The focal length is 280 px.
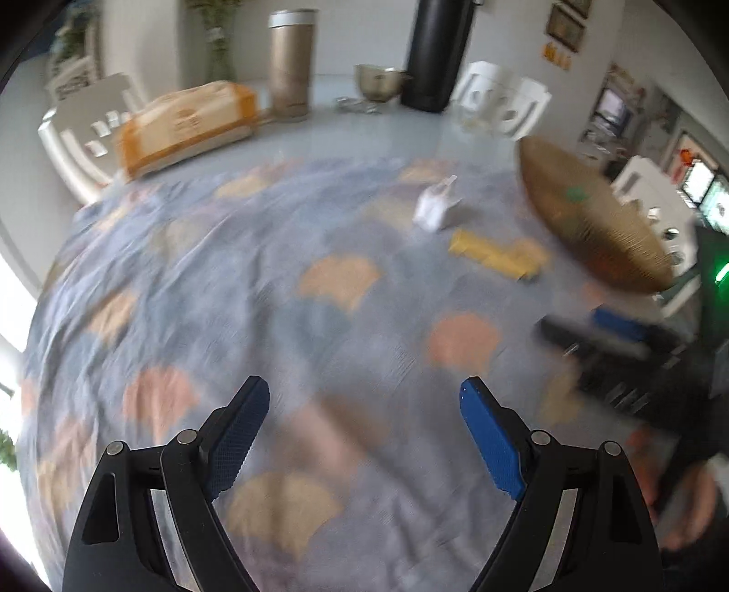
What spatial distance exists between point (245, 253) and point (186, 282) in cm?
4.8

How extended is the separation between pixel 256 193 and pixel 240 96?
0.177 metres

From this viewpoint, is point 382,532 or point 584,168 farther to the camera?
point 584,168

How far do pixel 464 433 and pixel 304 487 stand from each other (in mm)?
89

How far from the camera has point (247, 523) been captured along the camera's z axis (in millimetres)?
90

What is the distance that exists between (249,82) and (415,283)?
84.4 centimetres

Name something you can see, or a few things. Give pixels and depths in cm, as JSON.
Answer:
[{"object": "white charger", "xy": [436, 210], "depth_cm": 21.9}]

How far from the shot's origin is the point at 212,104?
0.838ft

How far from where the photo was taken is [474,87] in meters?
0.691

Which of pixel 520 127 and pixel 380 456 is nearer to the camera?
pixel 380 456

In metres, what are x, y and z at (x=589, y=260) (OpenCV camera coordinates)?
(0.216, -0.036, 0.206)

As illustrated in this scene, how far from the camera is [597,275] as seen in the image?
0.223m

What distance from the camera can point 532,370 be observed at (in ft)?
0.534

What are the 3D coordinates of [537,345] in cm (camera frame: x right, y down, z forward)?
(12.6, 3.6, 17.5)

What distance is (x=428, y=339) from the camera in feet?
0.551

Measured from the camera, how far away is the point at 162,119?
0.727ft

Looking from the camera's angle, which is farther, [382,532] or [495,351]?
[495,351]

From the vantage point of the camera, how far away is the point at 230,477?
0.223 feet
